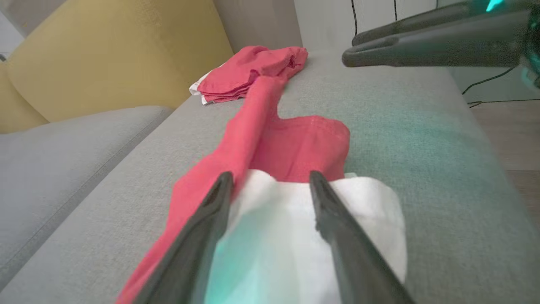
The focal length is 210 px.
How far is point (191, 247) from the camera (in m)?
0.067
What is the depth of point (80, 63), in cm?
64.9
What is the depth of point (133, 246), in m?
0.171
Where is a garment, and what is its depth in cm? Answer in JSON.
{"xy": [224, 85], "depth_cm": 33.6}
